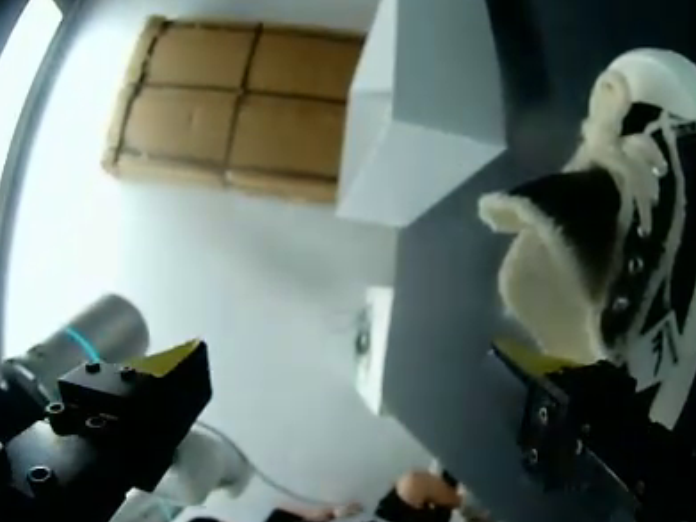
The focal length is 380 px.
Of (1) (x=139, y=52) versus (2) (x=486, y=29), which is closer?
(2) (x=486, y=29)

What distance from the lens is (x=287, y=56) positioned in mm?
1472

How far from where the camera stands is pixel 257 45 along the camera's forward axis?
146.0 cm

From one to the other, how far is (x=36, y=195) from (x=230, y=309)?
1182mm

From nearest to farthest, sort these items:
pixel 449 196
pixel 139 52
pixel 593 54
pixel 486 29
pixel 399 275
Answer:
pixel 593 54, pixel 486 29, pixel 449 196, pixel 399 275, pixel 139 52

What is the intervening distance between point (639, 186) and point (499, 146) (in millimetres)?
278

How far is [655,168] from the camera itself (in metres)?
0.13

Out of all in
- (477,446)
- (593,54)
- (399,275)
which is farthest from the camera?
(399,275)

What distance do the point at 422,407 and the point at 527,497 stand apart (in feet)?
0.94

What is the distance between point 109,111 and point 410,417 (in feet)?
5.97

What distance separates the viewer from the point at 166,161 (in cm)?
139.9

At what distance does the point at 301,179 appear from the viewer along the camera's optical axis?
1.46 metres

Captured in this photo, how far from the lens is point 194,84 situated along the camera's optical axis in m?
1.42

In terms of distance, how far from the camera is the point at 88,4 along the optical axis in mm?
1445

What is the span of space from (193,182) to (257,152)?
0.31 metres

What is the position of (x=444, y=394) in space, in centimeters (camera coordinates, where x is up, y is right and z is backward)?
(-18.3, 12.8, -47.9)

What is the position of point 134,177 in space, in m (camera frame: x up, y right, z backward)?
(0.345, -0.946, -1.451)

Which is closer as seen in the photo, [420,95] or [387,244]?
[420,95]

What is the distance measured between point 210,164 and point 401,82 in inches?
48.37

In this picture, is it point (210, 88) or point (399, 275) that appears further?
point (210, 88)

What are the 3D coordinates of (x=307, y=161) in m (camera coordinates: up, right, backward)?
(0.394, -0.164, -1.460)

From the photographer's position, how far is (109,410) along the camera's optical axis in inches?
2.62

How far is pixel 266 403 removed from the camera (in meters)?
1.53
